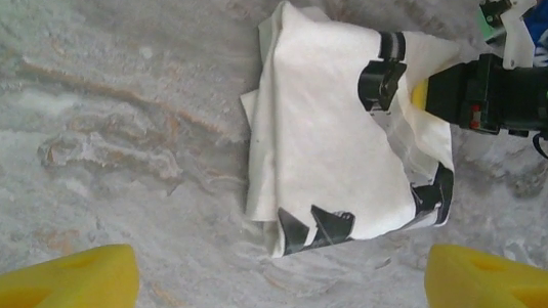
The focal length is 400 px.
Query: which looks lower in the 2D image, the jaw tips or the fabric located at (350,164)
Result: The jaw tips are lower in the 2D image.
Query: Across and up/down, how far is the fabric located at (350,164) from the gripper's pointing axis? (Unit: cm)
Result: In the tool frame, pointing the fingers straight at the fabric located at (350,164) calls for a shift of 6.7 cm right and 13.2 cm down.
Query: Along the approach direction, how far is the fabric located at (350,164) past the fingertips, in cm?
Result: The axial distance from the jaws to the fabric located at (350,164) is 25.4 cm.
